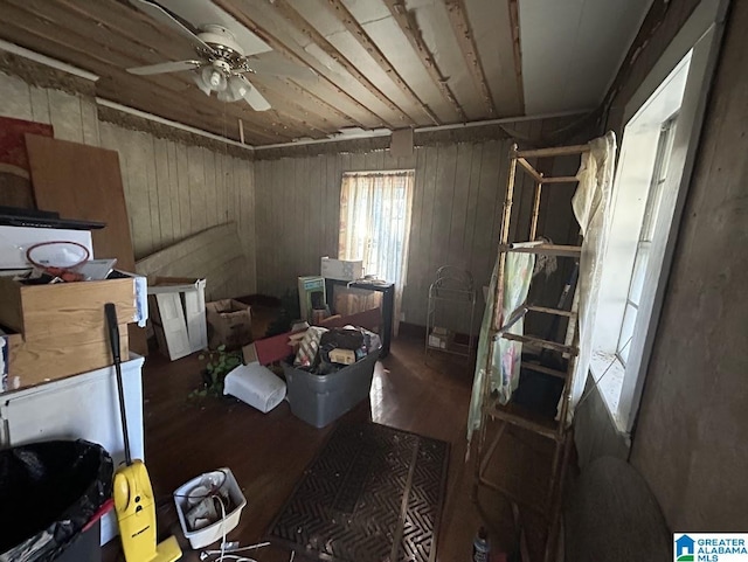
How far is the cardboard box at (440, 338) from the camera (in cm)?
321.9
